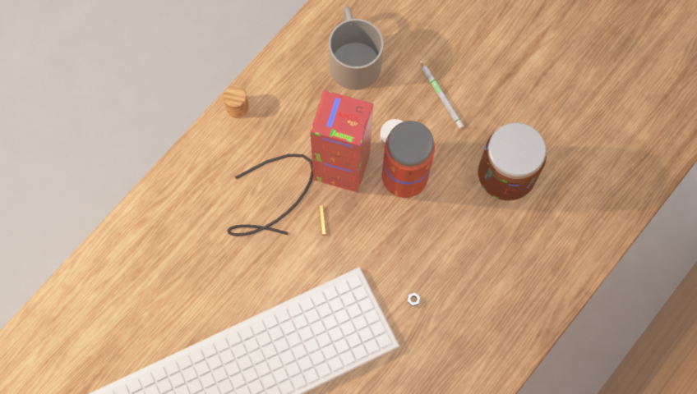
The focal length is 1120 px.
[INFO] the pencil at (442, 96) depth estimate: 1.71 metres
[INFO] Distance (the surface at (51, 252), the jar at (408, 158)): 1.09 metres
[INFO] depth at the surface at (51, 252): 2.34 metres
